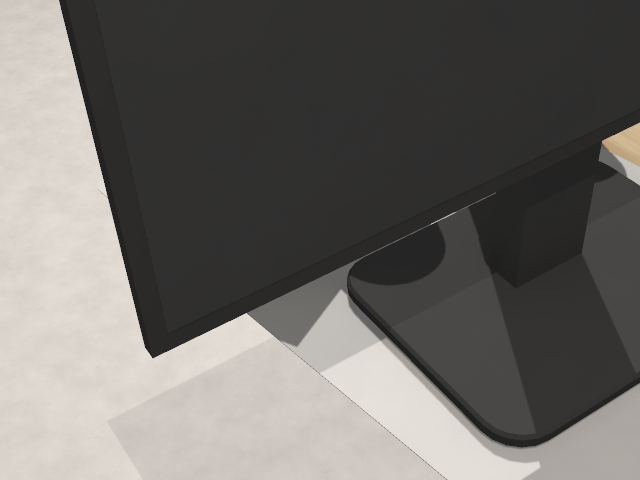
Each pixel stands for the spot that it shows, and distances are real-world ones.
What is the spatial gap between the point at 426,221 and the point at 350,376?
117mm

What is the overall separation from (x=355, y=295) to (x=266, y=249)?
17.0cm

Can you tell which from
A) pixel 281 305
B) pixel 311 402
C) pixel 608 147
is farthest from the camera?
pixel 311 402

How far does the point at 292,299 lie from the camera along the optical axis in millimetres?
593

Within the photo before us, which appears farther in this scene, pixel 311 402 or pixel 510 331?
pixel 311 402

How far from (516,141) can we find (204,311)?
0.18 m

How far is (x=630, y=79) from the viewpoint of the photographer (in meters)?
0.51

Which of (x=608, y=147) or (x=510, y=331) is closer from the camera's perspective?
(x=510, y=331)

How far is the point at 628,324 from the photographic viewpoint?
1.806 ft

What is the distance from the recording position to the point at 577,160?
0.54 m

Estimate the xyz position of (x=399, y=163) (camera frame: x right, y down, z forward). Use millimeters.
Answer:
(37, -35, 438)

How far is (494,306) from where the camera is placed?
1.858 feet

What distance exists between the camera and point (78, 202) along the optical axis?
2.17m

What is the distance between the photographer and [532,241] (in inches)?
21.98

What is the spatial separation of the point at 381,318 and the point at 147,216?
22.6 centimetres

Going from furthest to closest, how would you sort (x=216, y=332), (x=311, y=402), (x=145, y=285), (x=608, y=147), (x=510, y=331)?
(x=216, y=332) → (x=311, y=402) → (x=608, y=147) → (x=510, y=331) → (x=145, y=285)

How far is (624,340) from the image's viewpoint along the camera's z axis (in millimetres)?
541

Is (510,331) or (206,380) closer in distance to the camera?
(510,331)

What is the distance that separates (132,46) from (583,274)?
354 mm

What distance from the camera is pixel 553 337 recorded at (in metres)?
0.55

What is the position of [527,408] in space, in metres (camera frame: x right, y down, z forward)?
(0.111, 0.090, 0.508)

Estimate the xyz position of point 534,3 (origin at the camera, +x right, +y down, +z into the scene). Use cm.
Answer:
(9.7, -10.7, 43.0)

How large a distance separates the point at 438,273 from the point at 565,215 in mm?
85
